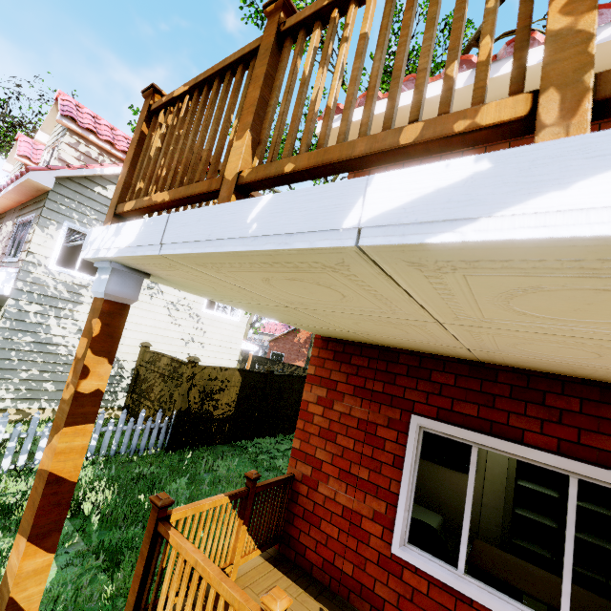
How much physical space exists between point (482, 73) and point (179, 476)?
8064 millimetres

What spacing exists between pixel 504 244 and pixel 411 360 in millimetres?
3141

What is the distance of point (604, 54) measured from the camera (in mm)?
2789

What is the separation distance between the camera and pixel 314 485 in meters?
3.85

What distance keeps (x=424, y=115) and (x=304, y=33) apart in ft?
10.4

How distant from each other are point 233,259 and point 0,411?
10.3 metres

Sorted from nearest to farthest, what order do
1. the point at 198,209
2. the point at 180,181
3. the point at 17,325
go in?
1. the point at 198,209
2. the point at 180,181
3. the point at 17,325

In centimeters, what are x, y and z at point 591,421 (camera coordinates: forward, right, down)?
(260, 243, 99)

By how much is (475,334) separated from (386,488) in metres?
2.50

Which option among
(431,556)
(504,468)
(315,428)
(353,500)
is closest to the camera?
(431,556)

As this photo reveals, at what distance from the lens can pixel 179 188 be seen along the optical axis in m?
1.57

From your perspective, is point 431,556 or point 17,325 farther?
point 17,325

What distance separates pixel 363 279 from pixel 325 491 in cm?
357

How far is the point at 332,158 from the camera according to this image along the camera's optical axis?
1.01m

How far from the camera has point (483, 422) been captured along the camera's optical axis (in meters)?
3.02

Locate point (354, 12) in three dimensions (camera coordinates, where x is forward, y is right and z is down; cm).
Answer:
(118, 19, -113)

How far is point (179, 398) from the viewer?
8.34 m

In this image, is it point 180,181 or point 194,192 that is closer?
point 194,192

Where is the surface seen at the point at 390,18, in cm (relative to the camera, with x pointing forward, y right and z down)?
(106, 30, -100)

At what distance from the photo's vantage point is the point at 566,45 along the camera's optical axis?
0.68 meters

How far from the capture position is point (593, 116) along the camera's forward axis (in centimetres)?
67

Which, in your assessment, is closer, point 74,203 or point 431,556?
point 431,556

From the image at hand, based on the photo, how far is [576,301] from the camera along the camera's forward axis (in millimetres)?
860
